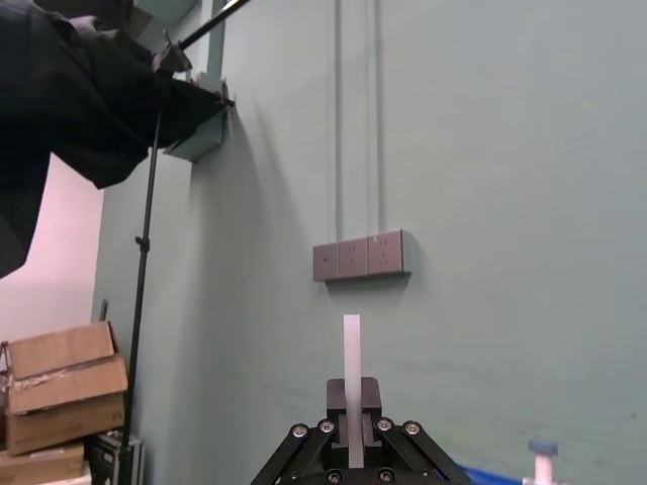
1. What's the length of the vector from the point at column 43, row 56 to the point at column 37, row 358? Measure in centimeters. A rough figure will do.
About 115 centimeters
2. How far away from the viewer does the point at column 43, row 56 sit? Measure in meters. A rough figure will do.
About 0.95 meters
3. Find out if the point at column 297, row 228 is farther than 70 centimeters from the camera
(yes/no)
Yes
